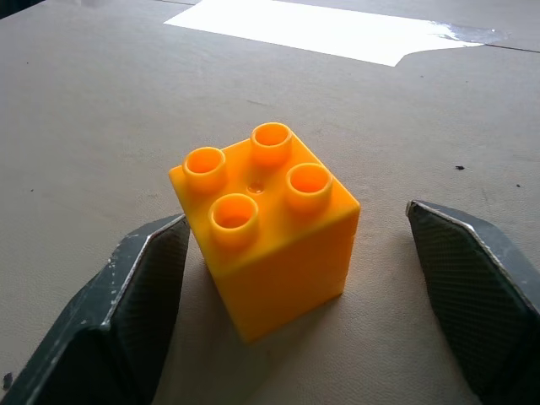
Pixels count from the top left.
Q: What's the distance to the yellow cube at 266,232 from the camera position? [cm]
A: Estimated at 7.0 cm.
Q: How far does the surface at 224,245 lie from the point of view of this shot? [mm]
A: Looks like 67 mm.
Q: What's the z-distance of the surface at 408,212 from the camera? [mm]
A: Close to 106 mm.
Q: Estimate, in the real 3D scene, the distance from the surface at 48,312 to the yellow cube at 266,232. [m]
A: Best guess: 0.074 m.
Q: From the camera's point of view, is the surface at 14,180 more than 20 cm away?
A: no
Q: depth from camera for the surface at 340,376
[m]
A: It's about 0.081 m away.
